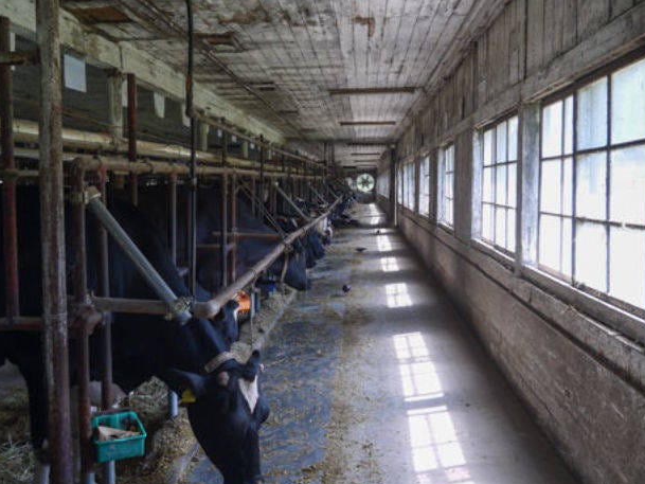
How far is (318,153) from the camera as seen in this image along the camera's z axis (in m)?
24.4

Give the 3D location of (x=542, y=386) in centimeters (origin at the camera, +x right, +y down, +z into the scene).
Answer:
(167, 109, 430)

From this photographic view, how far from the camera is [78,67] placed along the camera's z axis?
18.5ft

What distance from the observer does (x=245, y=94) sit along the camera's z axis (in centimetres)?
1050

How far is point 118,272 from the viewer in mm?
3537

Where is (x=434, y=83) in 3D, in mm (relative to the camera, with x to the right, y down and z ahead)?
(1881, -2660, 9595)

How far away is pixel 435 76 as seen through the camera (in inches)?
360

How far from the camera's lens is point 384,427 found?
176 inches

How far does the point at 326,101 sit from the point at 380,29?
204 inches

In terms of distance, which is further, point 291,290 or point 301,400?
point 291,290

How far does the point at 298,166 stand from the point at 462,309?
7.53 m

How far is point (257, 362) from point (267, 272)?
15.5ft

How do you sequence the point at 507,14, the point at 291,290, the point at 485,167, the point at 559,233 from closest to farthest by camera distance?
the point at 559,233, the point at 507,14, the point at 485,167, the point at 291,290

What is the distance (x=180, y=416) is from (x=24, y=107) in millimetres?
9023

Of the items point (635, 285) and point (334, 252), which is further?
point (334, 252)

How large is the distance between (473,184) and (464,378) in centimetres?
271

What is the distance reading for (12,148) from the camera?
8.59 feet

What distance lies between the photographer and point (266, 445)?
13.8 feet

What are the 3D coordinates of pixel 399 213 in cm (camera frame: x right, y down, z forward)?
(284, -105, 2097)

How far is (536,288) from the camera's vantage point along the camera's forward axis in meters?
4.50

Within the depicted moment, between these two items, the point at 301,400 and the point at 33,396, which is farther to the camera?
the point at 301,400

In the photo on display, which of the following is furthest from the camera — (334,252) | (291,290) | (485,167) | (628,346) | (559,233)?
(334,252)

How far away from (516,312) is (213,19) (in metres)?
4.19
